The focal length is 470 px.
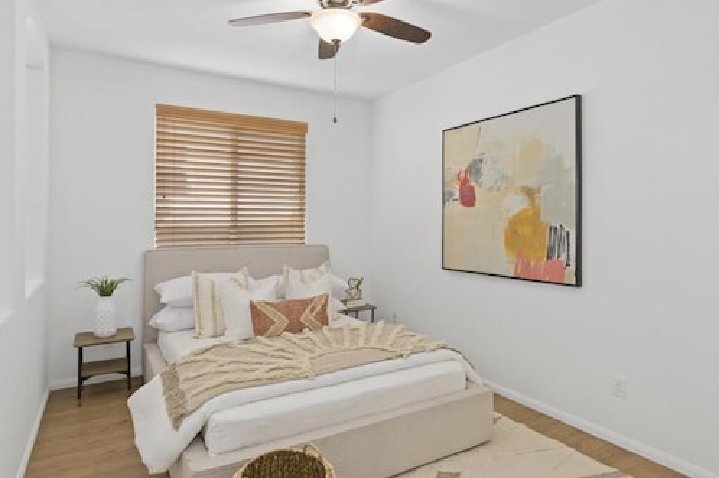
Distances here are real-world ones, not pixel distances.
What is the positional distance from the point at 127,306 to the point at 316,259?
5.60ft

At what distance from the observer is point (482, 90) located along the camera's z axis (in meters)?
3.65

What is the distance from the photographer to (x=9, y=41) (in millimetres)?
2040

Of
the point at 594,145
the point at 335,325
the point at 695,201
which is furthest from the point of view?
the point at 335,325

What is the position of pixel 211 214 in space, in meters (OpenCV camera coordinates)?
(-1.32, -0.22, 4.15)

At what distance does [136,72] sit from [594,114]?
3467 millimetres

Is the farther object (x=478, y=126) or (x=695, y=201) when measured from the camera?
(x=478, y=126)

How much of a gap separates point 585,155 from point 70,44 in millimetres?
3718

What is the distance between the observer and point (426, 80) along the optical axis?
423 cm

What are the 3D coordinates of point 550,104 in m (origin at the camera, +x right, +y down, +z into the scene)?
(1.27, -0.89, 3.09)

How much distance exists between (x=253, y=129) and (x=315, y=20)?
2.11 metres

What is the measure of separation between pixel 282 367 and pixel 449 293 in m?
2.00

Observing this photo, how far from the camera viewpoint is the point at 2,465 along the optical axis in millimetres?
1948

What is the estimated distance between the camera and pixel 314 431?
2.24 meters

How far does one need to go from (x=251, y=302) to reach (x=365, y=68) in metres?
2.19

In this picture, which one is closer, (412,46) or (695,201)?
(695,201)

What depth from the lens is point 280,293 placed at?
12.1 ft

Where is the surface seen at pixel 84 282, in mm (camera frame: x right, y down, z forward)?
(-2150, 337, 3626)

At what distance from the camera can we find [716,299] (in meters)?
2.34

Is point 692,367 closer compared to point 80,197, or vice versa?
point 692,367

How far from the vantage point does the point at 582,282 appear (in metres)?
2.96

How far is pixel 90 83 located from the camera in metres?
3.63

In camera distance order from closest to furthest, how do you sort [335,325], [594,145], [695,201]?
[695,201] → [594,145] → [335,325]
